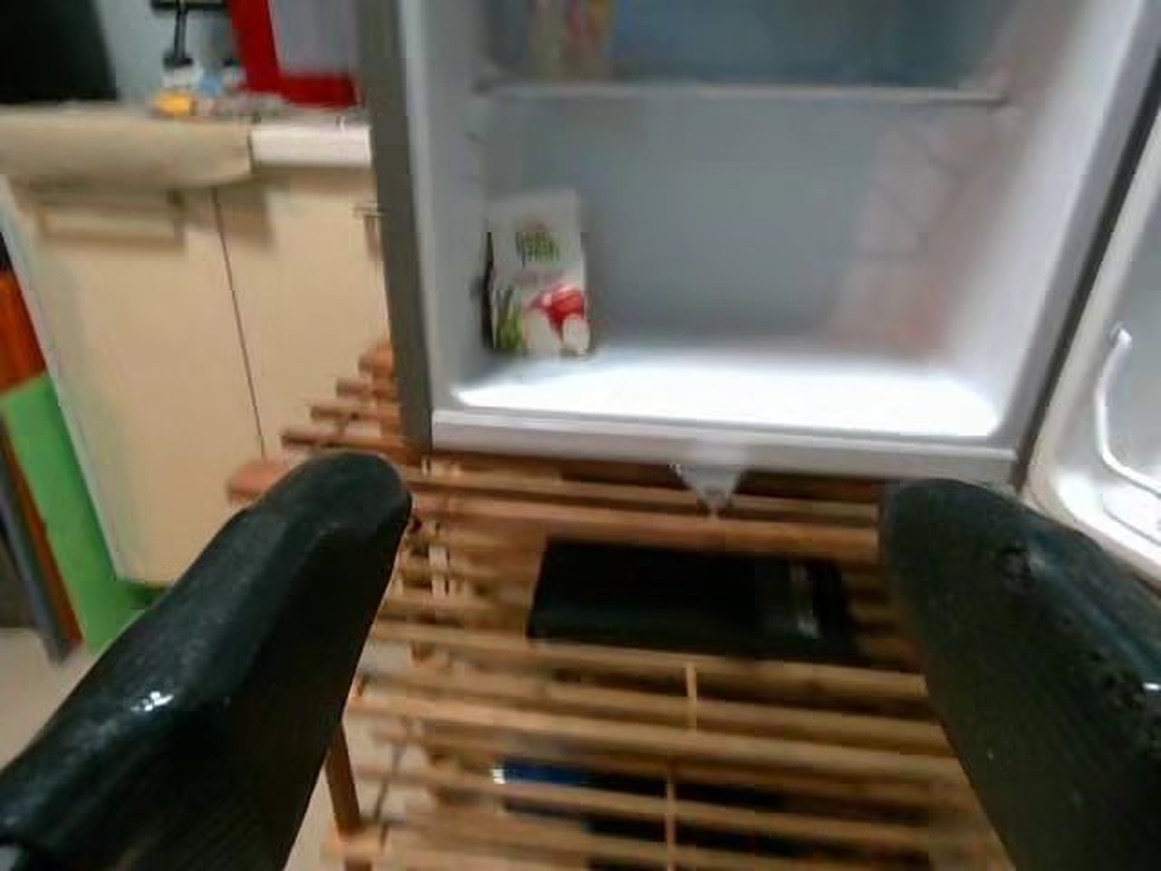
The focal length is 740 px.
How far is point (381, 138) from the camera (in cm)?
40.5
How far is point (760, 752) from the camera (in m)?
0.49
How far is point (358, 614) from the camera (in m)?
0.09
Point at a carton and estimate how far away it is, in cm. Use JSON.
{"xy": [537, 273], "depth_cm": 52.7}
